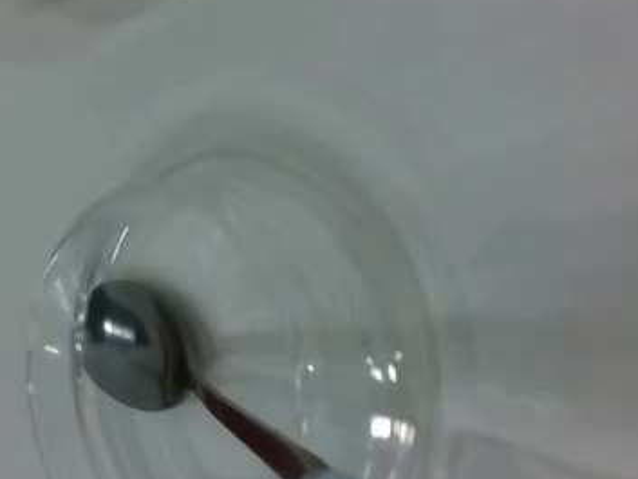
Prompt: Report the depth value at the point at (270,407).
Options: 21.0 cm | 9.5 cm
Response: 21.0 cm

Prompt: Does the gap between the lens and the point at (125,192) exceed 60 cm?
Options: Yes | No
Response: No

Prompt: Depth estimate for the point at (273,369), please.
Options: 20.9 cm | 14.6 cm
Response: 20.9 cm

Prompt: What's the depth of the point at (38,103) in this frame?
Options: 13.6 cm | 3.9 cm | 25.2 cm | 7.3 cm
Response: 25.2 cm

